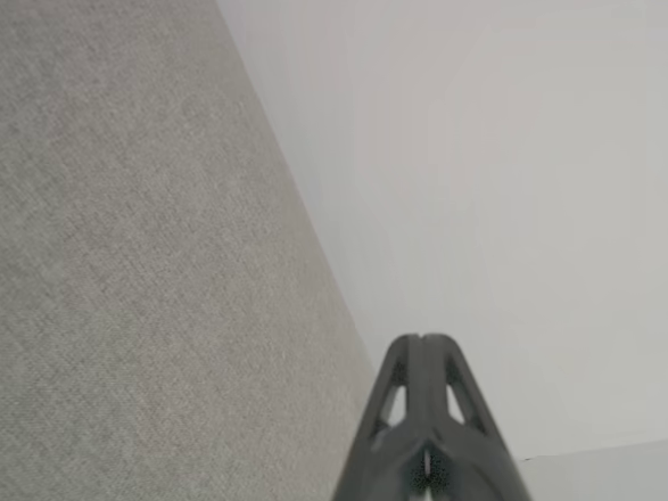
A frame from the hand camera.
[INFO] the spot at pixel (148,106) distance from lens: 0.256 meters
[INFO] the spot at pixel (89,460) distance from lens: 0.188 meters
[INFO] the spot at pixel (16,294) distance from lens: 0.178 meters
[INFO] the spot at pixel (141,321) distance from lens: 0.221 meters
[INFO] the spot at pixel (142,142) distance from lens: 0.245 meters
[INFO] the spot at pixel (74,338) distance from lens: 0.193 meters
